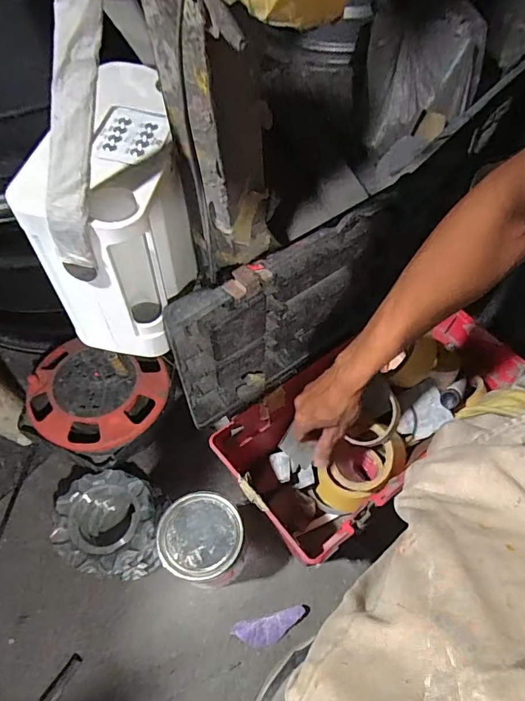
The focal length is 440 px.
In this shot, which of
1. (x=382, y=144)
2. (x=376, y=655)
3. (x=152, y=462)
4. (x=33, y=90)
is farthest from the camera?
(x=382, y=144)

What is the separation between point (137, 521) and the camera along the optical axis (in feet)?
1.932

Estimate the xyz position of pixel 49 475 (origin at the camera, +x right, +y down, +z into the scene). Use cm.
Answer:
(-32.0, 19.4, 66.9)

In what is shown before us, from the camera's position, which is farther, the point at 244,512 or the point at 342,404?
the point at 244,512

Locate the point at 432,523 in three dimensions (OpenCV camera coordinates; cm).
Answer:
(9.7, 10.0, 23.7)

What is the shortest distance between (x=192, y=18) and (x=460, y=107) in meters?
0.762

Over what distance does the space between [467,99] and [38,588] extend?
1.080 metres

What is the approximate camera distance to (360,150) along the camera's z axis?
1.107 metres

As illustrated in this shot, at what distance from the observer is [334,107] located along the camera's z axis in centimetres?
100.7

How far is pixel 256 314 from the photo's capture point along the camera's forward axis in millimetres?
457

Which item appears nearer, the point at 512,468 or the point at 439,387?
the point at 512,468

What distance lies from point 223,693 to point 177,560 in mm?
198

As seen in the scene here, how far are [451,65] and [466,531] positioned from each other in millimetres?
882

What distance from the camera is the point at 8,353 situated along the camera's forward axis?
0.794 meters

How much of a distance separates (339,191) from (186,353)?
23.54 inches

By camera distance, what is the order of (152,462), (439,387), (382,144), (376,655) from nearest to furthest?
(376,655), (439,387), (152,462), (382,144)

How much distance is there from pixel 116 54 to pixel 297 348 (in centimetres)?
35.0

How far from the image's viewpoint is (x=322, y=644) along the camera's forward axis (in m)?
0.210

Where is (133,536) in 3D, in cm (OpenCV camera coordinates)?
(-17.2, 25.2, 57.7)

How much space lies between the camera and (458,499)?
26.6cm

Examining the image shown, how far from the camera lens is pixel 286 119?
98.6cm

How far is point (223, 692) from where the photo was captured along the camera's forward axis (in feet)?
1.663
